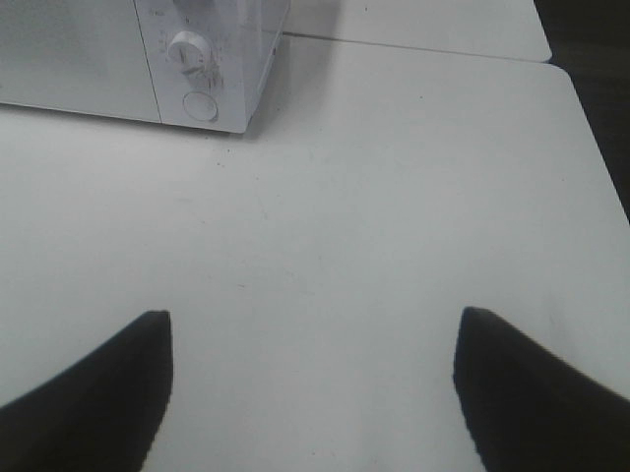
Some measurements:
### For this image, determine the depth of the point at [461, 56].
27.5 in

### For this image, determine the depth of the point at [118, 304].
16.1 in

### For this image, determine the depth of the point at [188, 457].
13.1 in

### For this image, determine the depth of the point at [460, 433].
13.9 in

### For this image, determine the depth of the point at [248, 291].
16.6 in

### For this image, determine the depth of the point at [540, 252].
18.5 in

